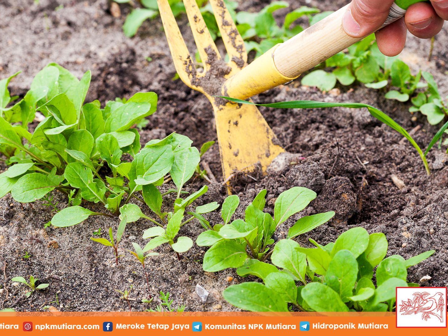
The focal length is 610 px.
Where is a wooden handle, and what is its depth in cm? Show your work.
Location: (313, 45)
Opposite edges: (277, 68), (349, 5)
Size in the image = √((349 − 277)² + (68 − 5)²) = 96 px
Actual size ≈ 7.7 cm
Depth = focal length × actual size / size in the image = 610 × 7.7 / 96 = 48.9 cm
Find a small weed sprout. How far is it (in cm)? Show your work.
Location: (111, 237)
Opposite edges: (108, 245), (125, 216)
Size in the image = √((125 − 108)² + (245 − 216)²) = 34 px
Actual size ≈ 2.7 cm
Depth = focal length × actual size / size in the image = 610 × 2.7 / 34 = 48.4 cm
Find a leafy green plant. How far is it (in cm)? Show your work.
Location: (327, 277)
Opposite edges: (223, 291), (433, 252)
Size in the image = √((433 − 223)² + (291 − 252)²) = 214 px
Actual size ≈ 15.3 cm
Depth = focal length × actual size / size in the image = 610 × 15.3 / 214 = 43.6 cm
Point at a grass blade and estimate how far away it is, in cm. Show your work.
Location: (325, 105)
Opposite edges: (214, 95), (436, 140)
Size in the image = √((436 − 214)² + (140 − 95)²) = 227 px
Actual size ≈ 19.5 cm
Depth = focal length × actual size / size in the image = 610 × 19.5 / 227 = 52.4 cm
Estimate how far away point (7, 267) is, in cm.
50.7
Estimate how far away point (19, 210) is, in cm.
55.6
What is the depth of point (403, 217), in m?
0.523
